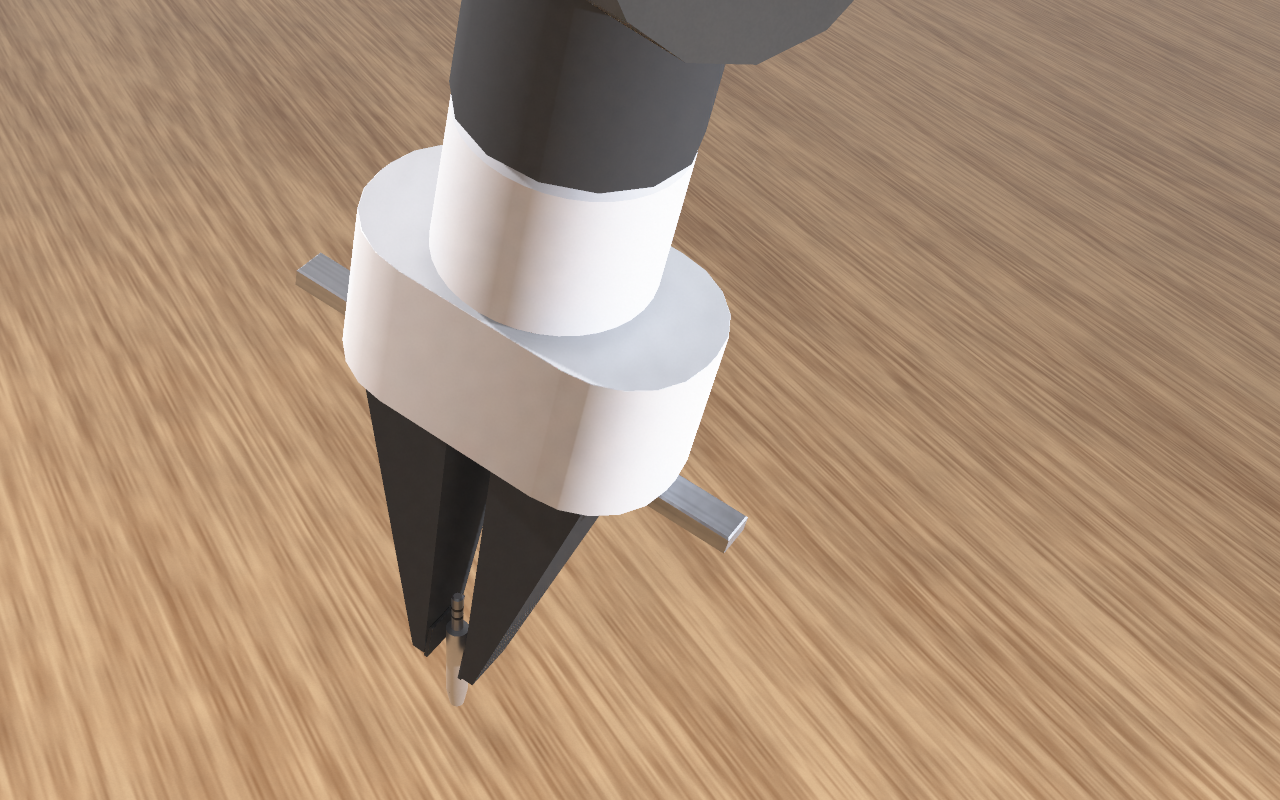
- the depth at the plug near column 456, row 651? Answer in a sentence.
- The depth of the plug near column 456, row 651 is 517 millimetres.
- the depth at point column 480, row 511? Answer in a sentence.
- The depth of point column 480, row 511 is 492 millimetres.
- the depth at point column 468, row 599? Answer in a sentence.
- The depth of point column 468, row 599 is 891 millimetres.
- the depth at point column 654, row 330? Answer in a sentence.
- The depth of point column 654, row 330 is 400 millimetres.
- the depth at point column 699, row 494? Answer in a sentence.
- The depth of point column 699, row 494 is 428 millimetres.
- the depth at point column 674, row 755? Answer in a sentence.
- The depth of point column 674, row 755 is 816 millimetres.
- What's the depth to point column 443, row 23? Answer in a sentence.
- The photo places point column 443, row 23 at a depth of 1830 millimetres.
